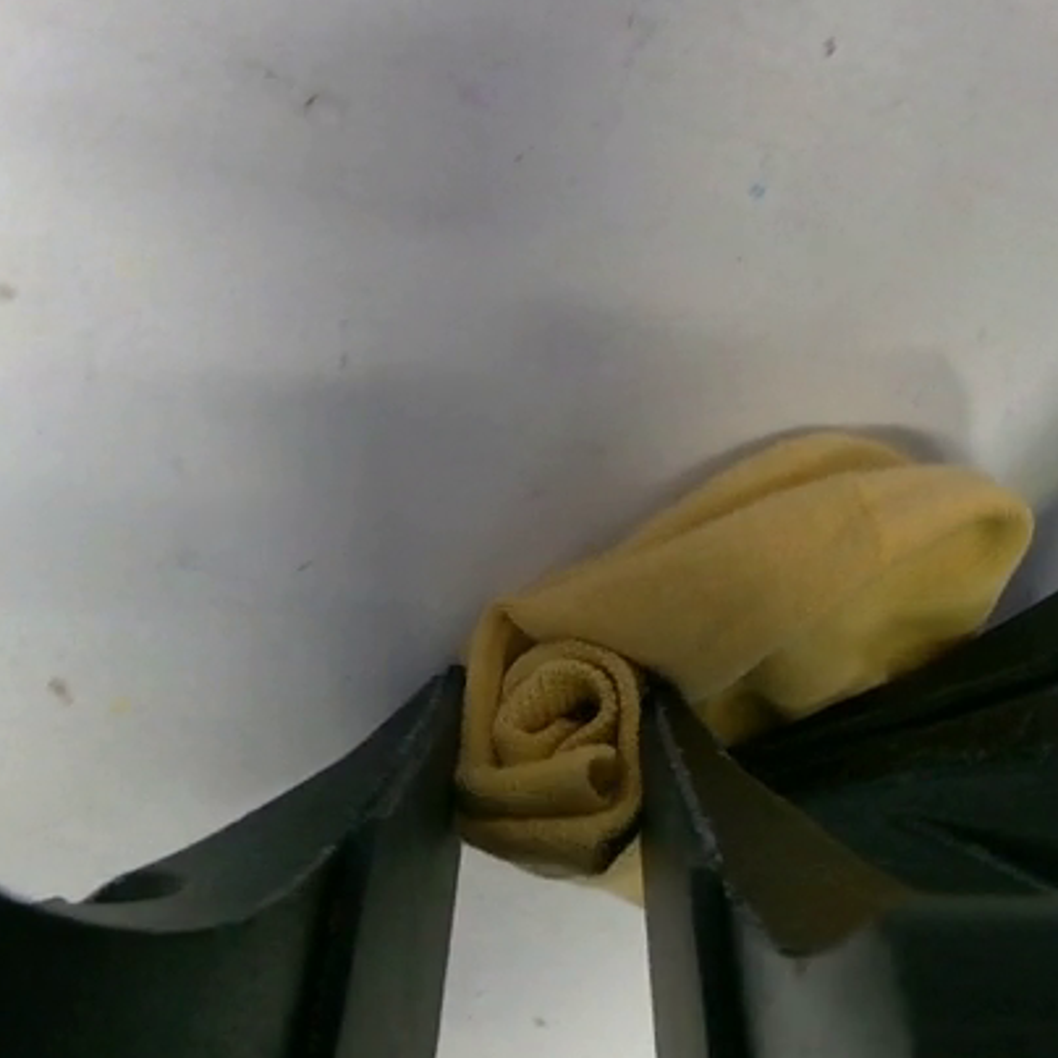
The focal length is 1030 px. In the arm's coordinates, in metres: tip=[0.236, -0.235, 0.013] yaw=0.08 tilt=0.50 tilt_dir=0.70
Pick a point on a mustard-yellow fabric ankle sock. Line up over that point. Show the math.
Mustard-yellow fabric ankle sock: pixel (834, 559)
Going straight down, the gripper lands at: (552, 699)
Offset right in the image ≈ 0.034 m
Offset up in the image ≈ 0.025 m
Image right, in the arm's axes = (cos(yaw), sin(yaw)) = (cos(0.08), sin(0.08)) = (0.997, 0.080)
Image up, in the arm's axes = (-sin(yaw), cos(yaw)) = (-0.080, 0.997)
Move = offset right * image right + offset up * image up = 0.034 * (0.997, 0.080) + 0.025 * (-0.080, 0.997) = (0.032, 0.028) m
Goal = tip + move = (0.236, -0.235) + (0.032, 0.028) = (0.268, -0.207) m
Distance to move = sqrt(0.032^2 + 0.028^2) = 0.043 m
Lined up before moving (within 0.02 m)? 0.043 >= 0.02, so no
